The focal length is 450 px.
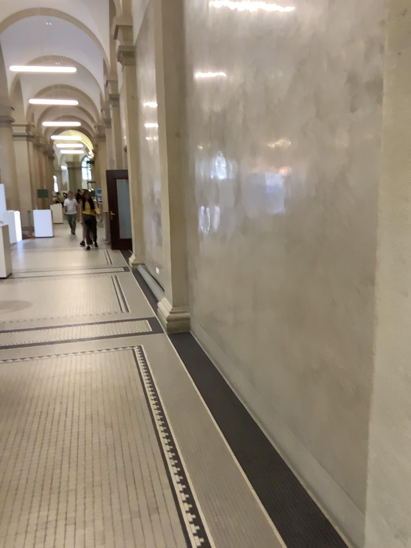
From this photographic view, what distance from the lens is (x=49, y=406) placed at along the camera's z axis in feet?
11.0

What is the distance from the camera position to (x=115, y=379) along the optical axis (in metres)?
3.84

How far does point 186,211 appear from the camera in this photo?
4914 millimetres

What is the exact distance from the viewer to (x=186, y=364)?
4.14m

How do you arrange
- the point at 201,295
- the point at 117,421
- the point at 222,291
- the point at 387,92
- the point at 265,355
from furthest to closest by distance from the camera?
the point at 201,295 > the point at 222,291 > the point at 117,421 > the point at 265,355 > the point at 387,92

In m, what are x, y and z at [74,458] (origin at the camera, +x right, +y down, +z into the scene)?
(-0.78, 1.11, 2.71)

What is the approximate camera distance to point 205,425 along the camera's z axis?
120 inches

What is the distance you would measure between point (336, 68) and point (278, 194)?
786 mm

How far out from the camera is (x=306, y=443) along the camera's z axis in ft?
7.81

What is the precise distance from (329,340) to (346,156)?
32.1 inches

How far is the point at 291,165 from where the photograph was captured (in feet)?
7.69

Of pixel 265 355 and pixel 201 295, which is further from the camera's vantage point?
pixel 201 295

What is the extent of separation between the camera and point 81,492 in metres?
2.40

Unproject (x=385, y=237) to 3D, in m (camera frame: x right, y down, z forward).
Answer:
(0.53, -0.10, 1.34)

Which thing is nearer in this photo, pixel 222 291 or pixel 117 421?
pixel 117 421

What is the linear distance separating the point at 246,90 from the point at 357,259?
5.17 ft

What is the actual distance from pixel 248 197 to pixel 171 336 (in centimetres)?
238

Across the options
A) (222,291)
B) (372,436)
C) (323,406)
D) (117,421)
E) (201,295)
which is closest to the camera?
(372,436)

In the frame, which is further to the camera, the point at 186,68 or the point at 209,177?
the point at 186,68

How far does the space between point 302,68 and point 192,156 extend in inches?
96.3

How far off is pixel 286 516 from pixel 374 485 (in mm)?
872

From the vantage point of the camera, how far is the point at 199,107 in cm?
407

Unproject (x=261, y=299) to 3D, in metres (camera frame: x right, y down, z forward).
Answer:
(0.35, 0.17, 2.89)
